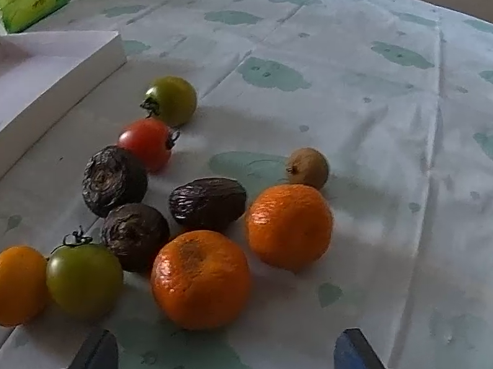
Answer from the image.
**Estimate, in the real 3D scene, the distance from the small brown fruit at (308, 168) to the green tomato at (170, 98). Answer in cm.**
10.2 cm

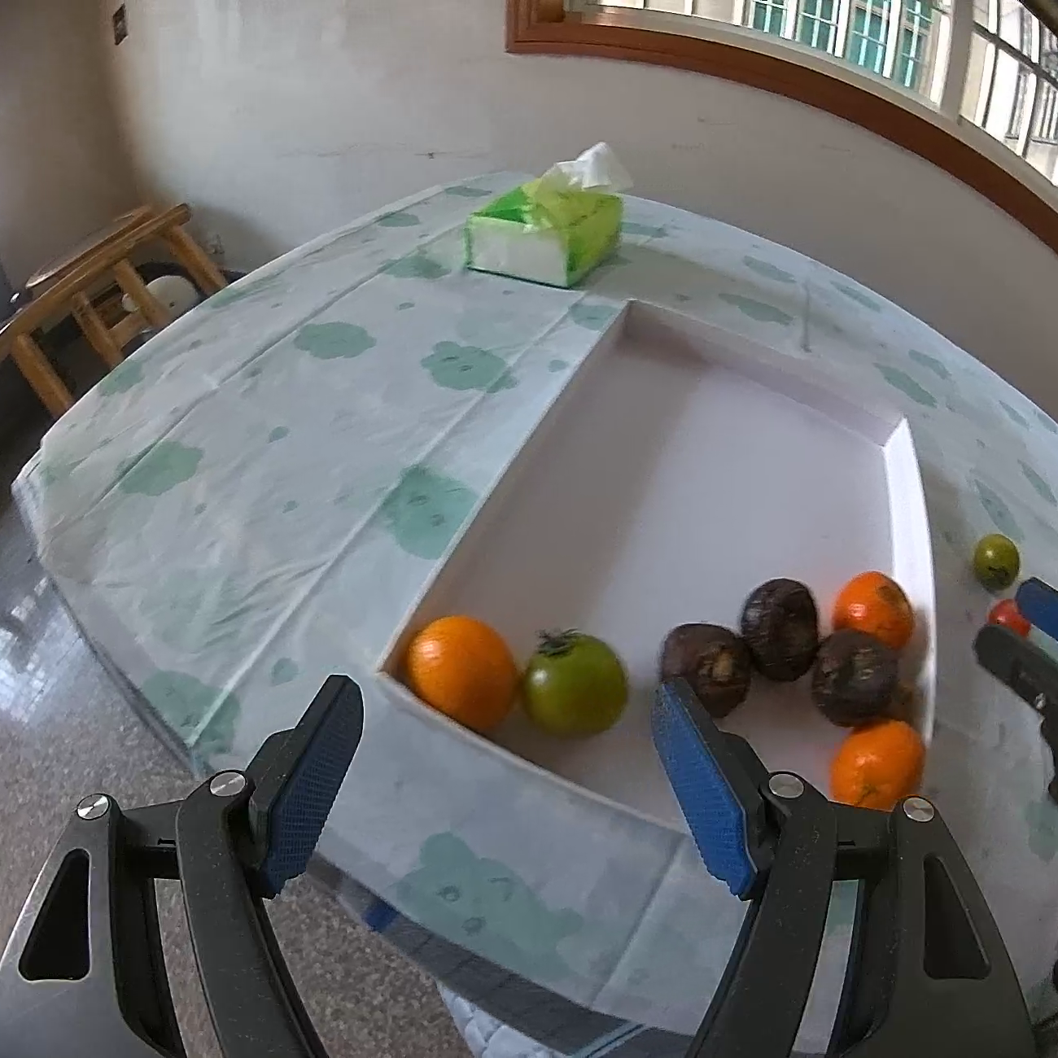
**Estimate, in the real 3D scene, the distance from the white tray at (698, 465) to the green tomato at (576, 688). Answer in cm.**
15.3 cm

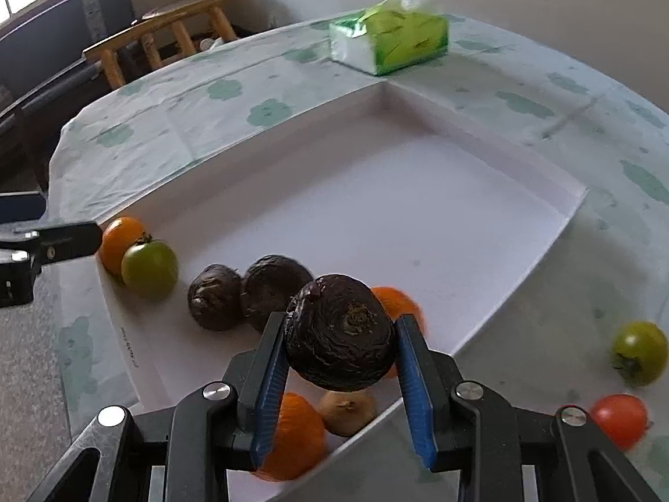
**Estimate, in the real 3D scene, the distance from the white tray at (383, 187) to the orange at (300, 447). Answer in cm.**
18.4 cm

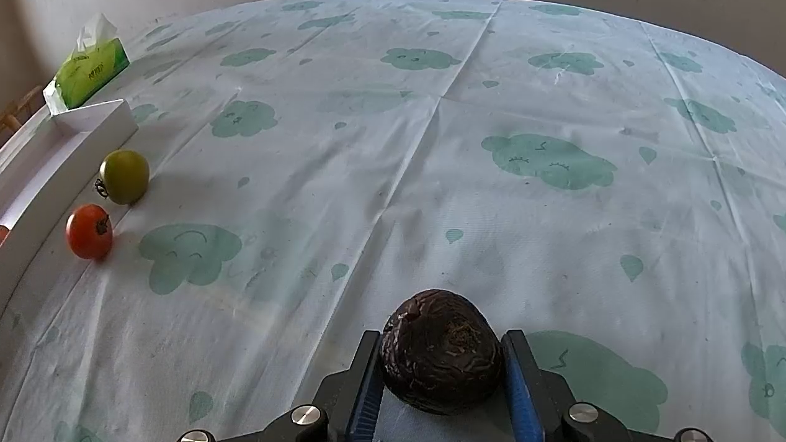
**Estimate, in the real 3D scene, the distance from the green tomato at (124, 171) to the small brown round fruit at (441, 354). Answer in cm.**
21.2 cm

